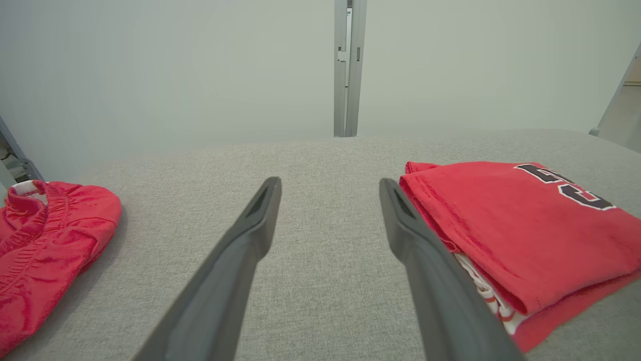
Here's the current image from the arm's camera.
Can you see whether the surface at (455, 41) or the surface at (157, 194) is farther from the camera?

The surface at (455, 41), it's more distant.

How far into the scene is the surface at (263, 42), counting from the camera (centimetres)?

The depth is 63.4 centimeters.

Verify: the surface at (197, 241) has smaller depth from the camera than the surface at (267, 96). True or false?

true

